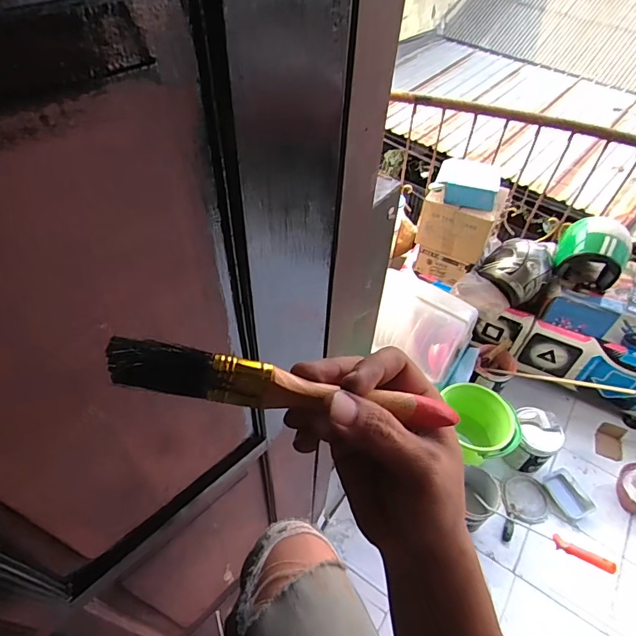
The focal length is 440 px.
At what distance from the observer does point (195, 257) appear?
33.3 centimetres

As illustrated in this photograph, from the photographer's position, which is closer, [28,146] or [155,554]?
[28,146]

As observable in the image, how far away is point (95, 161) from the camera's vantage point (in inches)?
9.39

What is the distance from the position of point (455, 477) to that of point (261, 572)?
0.377 m

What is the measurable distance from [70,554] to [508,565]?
1485 mm

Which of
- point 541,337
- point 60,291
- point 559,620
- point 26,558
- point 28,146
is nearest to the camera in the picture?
point 28,146

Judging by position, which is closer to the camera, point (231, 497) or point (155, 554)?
point (155, 554)

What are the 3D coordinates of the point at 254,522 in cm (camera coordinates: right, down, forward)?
(-11.3, 36.5, 78.0)

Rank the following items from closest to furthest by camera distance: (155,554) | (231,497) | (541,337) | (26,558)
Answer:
(26,558), (155,554), (231,497), (541,337)

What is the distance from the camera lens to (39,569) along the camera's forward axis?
0.410 meters

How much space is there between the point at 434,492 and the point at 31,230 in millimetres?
244

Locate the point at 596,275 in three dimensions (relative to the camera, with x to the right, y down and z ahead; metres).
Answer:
(1.060, -0.161, 1.668)

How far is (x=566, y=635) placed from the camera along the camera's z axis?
1362mm

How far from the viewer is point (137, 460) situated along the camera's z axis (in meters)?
0.420

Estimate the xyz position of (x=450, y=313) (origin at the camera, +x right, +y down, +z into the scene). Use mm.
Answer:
(486, -17, 1605)

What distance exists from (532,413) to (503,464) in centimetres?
22.1

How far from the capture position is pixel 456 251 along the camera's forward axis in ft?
5.846

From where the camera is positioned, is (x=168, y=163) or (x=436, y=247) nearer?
(x=168, y=163)

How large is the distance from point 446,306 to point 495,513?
73.2 cm

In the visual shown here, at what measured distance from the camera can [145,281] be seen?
0.310 m

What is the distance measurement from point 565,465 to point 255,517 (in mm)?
1413

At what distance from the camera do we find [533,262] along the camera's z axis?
164.0cm

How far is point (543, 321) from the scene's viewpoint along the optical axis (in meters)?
1.777
